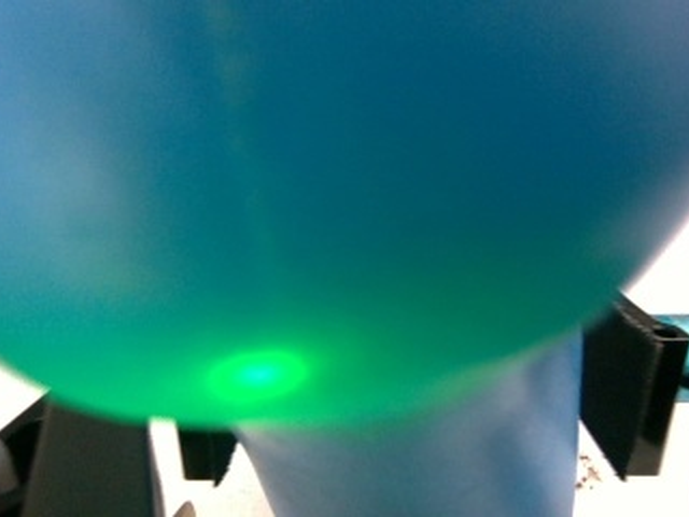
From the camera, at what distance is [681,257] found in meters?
0.188

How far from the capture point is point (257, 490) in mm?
158

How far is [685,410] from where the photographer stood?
141mm

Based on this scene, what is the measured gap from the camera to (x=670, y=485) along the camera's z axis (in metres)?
0.132

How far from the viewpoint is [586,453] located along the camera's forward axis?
144 mm

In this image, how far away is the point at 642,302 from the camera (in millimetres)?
178
